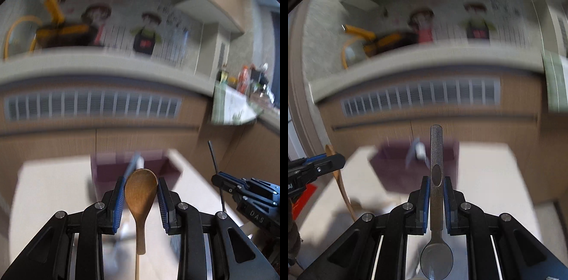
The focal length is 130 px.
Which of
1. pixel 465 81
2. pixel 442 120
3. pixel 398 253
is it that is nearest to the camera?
pixel 398 253

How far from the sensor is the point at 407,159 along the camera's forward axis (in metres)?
0.30

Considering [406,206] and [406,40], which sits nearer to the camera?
[406,206]

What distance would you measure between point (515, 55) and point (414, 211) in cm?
40.8

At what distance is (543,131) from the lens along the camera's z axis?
34.3cm

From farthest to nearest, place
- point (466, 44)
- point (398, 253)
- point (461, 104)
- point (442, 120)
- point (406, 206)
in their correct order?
point (442, 120)
point (461, 104)
point (466, 44)
point (406, 206)
point (398, 253)

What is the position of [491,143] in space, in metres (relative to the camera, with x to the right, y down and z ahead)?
(0.218, 0.012, 0.418)

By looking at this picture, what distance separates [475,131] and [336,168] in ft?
1.29

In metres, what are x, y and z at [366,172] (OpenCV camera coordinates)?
(-0.204, 0.103, 0.394)

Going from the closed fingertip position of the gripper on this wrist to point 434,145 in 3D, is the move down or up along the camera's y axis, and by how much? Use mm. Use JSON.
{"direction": "up", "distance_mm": 38}

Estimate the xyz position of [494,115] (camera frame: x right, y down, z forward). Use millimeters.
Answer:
(209, -78, 375)

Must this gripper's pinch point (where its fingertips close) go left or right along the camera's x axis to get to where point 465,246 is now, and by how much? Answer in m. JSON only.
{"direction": "right", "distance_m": 0.053}

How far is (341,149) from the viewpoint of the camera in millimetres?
598

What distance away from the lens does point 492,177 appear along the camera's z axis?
0.30 meters

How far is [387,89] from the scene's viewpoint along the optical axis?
0.40 metres

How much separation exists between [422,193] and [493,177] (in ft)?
0.91

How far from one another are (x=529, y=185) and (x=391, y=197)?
608mm

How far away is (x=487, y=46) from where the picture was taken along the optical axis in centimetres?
25.8

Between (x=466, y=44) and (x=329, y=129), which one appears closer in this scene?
(x=466, y=44)

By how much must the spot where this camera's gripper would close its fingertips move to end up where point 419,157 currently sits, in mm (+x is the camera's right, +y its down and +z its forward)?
(-27, -4, 160)

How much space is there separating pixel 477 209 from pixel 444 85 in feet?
1.17

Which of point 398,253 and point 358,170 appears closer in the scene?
point 398,253

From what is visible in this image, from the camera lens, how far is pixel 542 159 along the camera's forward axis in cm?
39.0

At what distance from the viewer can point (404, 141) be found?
0.31 metres

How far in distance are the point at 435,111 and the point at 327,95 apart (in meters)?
0.51

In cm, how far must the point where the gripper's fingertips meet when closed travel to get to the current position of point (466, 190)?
19.1

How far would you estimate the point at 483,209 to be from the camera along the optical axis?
23.0 centimetres
